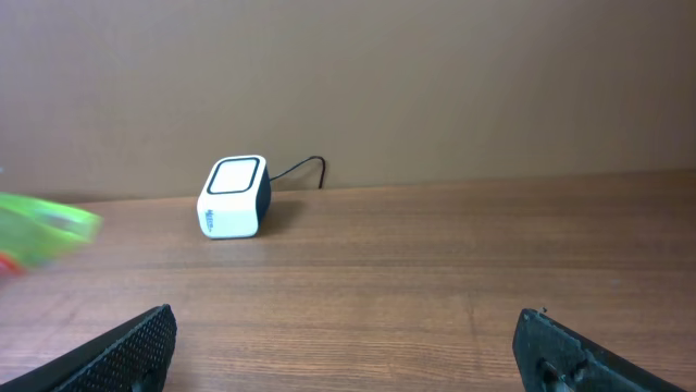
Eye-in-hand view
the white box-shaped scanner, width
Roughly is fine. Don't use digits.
ten centimetres
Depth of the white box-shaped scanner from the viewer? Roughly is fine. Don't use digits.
fifty centimetres
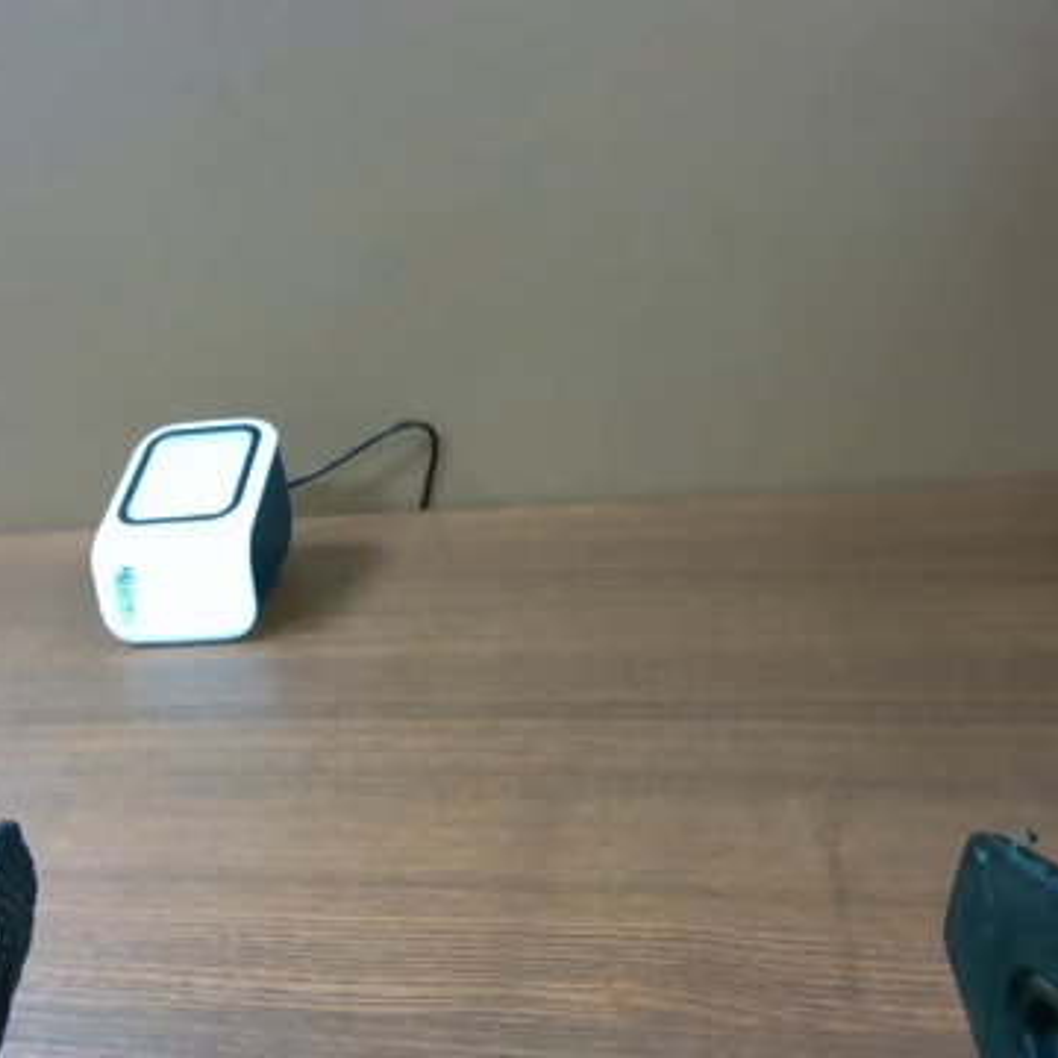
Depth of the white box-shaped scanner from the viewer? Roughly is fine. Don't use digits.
fifty centimetres
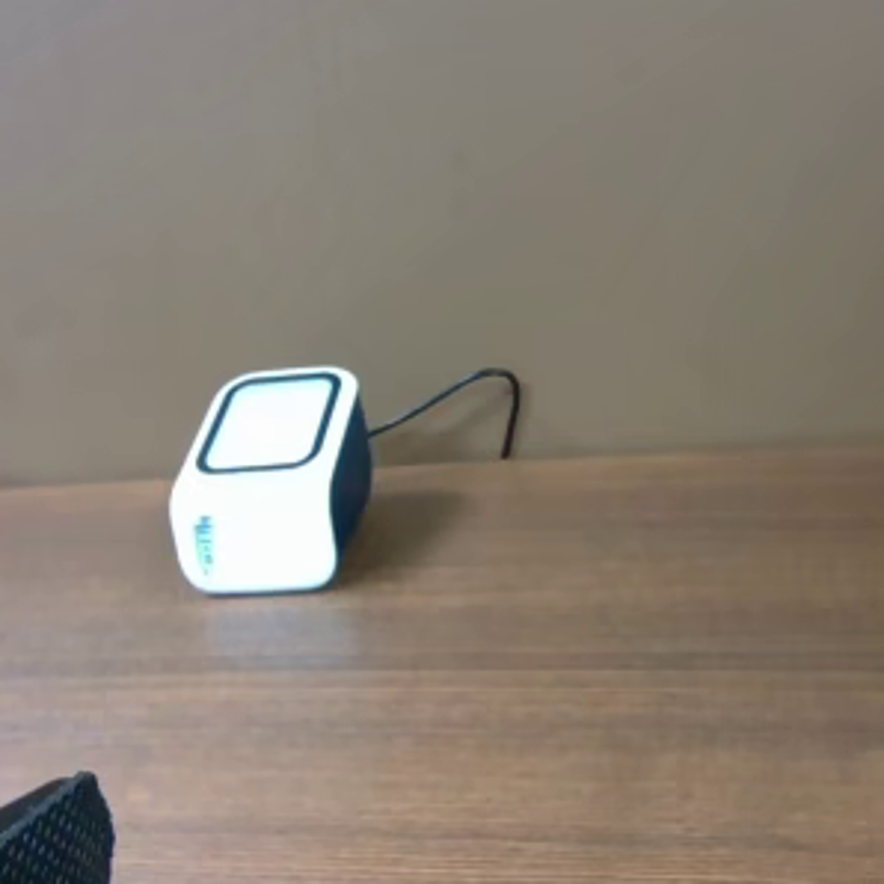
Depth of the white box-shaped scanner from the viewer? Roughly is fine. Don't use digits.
fifty centimetres
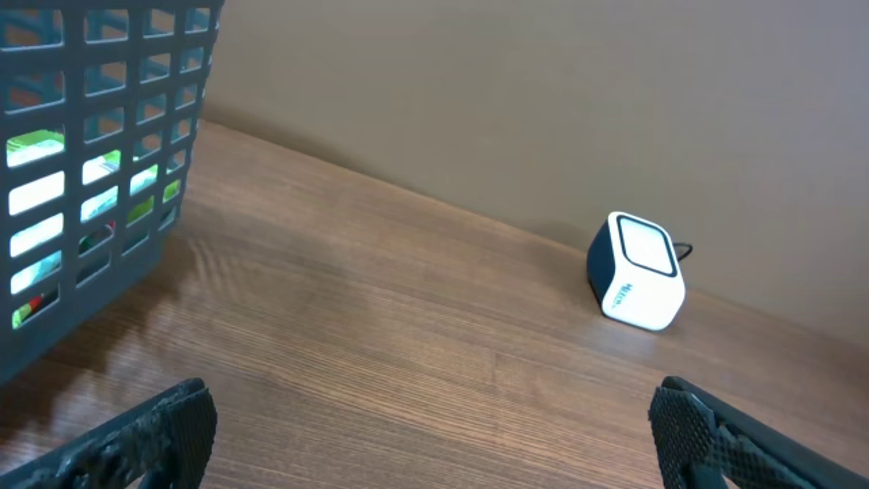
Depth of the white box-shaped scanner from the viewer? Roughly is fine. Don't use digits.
forty-nine centimetres
